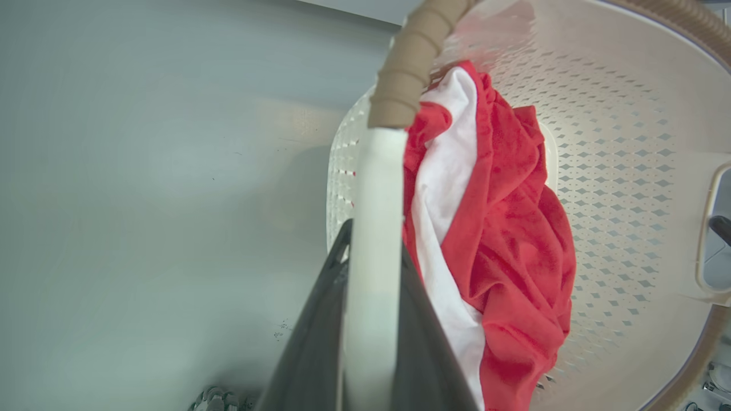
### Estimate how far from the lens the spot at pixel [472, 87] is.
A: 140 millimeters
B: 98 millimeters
A

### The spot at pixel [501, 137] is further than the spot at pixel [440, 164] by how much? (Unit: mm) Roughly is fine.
24 millimeters

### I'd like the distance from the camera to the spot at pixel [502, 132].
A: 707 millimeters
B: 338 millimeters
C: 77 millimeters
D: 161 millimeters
D

